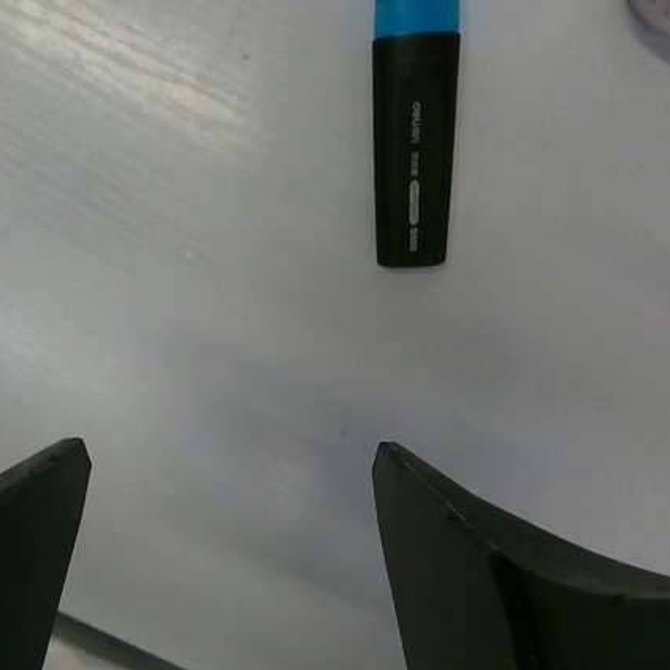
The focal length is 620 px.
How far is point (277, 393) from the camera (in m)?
0.24
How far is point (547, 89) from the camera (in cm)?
20.7
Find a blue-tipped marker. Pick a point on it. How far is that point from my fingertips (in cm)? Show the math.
Where the fingertips would meet: at (227, 455), depth ≈ 14.9 cm
Blue-tipped marker: at (415, 54), depth ≈ 19.2 cm
Forward = object depth - fingertip depth = 19.2 - 14.9 = 4.3 cm
Right of the fingertips ≈ 5.7 cm
Down from the fingertips ≈ -11.9 cm
Straight-line distance = √(forward² + right² + down²) = √(4.3² + 5.7² + (-11.9)²) = 13.9 cm
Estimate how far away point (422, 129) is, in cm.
20.0
